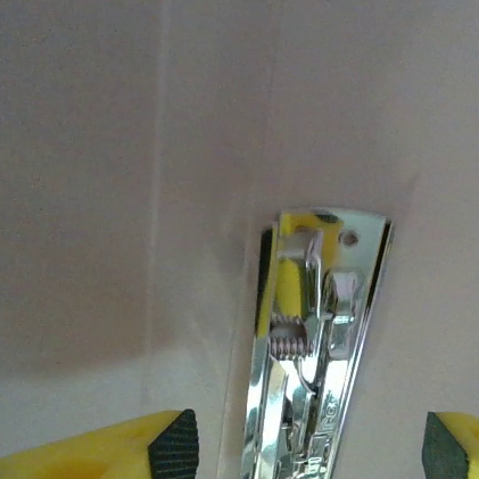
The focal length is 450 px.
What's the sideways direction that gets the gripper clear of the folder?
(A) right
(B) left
A
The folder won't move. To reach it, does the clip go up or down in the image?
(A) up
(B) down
A
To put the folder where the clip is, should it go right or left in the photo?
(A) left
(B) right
B
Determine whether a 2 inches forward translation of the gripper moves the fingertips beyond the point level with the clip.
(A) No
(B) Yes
B
